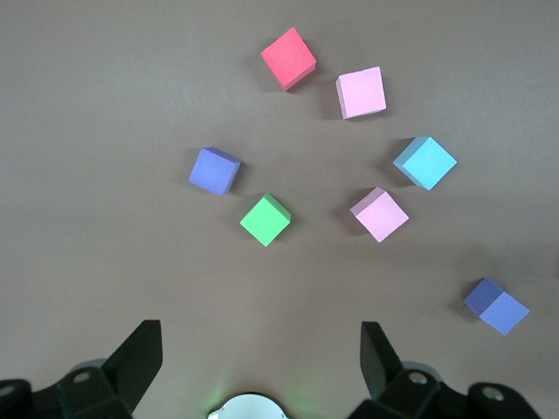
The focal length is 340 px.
* **the blue block at pixel (216, 168) lateral displacement relative to the gripper:** left 9.6 centimeters
* **finger-to-pink cube at pixel (360, 89) gap:** 44.2 centimeters
* **tool-frame up/down offset to the green cube at pixel (265, 222):** up 1.3 centimeters
* **the blue block at pixel (216, 168) offset from the gripper tips along pointing direction:** 39.0 centimeters
* **the green cube at pixel (265, 222) depth along approach from the fingertips:** 39.7 centimeters
